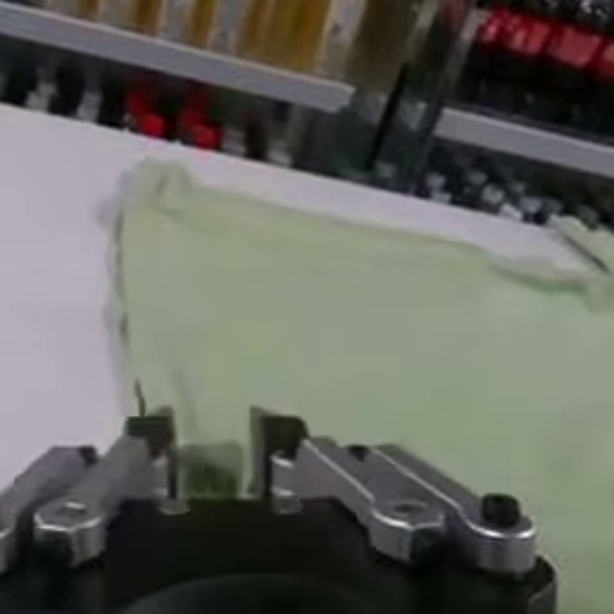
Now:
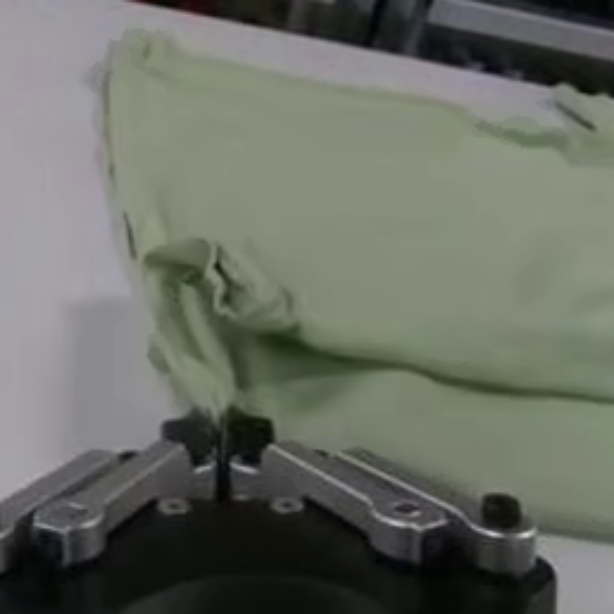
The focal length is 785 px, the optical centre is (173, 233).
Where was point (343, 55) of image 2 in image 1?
[362, 194]
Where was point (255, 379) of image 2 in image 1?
out of view
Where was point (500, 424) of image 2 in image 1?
out of view
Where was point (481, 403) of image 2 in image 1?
out of view
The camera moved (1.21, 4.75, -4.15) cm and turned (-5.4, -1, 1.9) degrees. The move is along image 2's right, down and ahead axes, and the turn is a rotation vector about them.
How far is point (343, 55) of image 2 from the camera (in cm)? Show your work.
Match in image 1: (362, 194)
Lens distortion: small
Without the rotation = (362, 194) rotated by (5.4, 1, -1.9) degrees = (376, 112)
Shift in y = 112 - 55 = 57 px
Pixels from centre = 112 - 233 = -121 px
Depth = (focal length × move down - pixels from centre × move ahead) / shift = (785 × 4.75 - (-121) × (-4.15)) / 57 = (3728.75 - 502.15) / 57 = 3226.6 / 57 = 56.6 cm
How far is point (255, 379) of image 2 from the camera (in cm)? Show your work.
Match in image 1: out of view, so can't triangulate
Depth ≈ 27.7 cm
